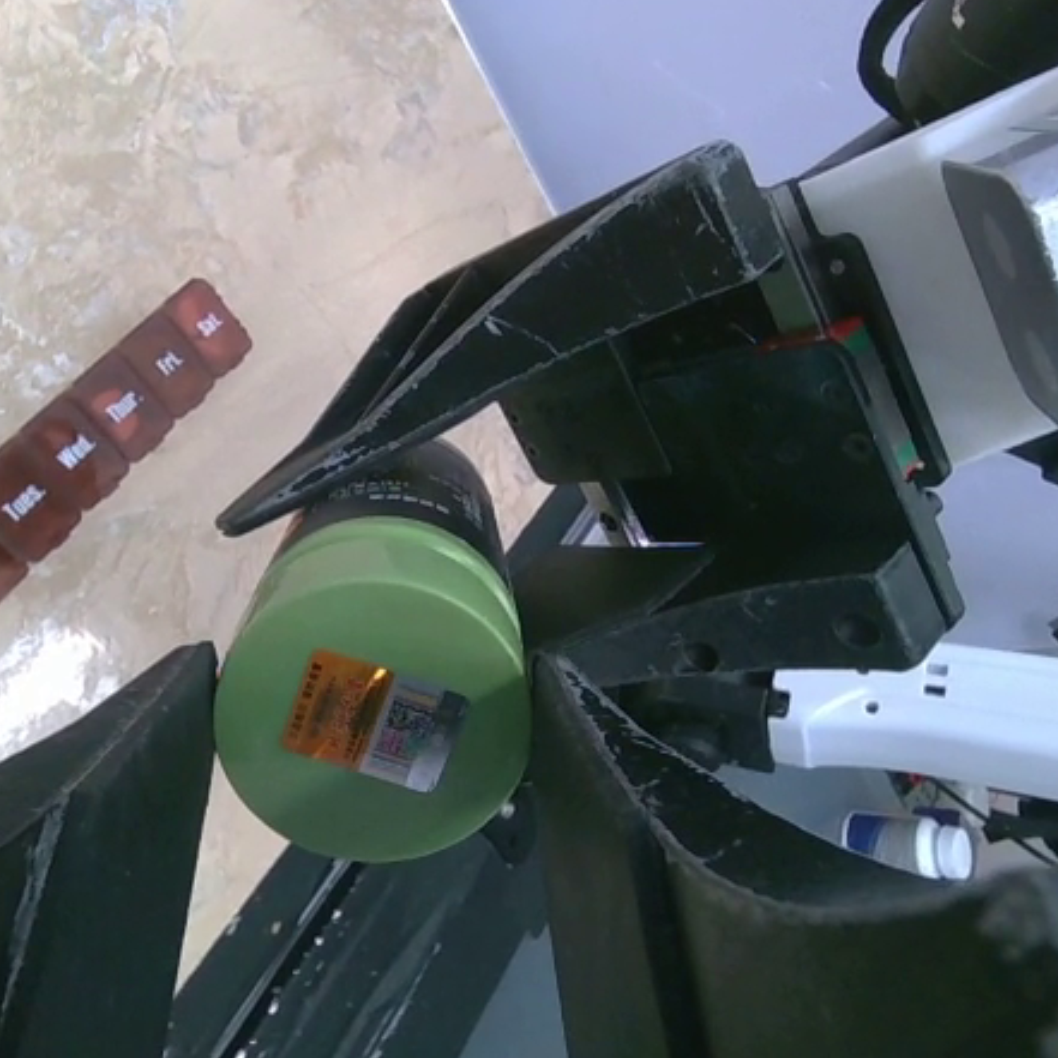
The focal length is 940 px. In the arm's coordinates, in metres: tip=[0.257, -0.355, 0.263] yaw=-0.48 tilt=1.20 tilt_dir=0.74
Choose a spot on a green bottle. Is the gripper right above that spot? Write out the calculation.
Green bottle: pixel (373, 696)
Spot straight below the gripper: (371, 665)
Offset right in the image ≈ -0.004 m
Offset up in the image ≈ -0.005 m
Image right, in the arm's axes = (cos(yaw), sin(yaw)) = (cos(-0.48), sin(-0.48)) = (0.887, -0.462)
Image up, in the arm's axes = (-sin(yaw), cos(yaw)) = (0.462, 0.887)
Move = offset right × image right + offset up × image up = -0.004 × (0.887, -0.462) + (-0.005) × (0.462, 0.887) = (-0.006, -0.003) m
New position = tip + move = (0.257, -0.355) + (-0.006, -0.003) = (0.251, -0.358) m
Distance to move = √((-0.006)² + (-0.003)²) = 0.007 m
Lined up (within 0.02 m)? 0.007 < 0.02, so yes
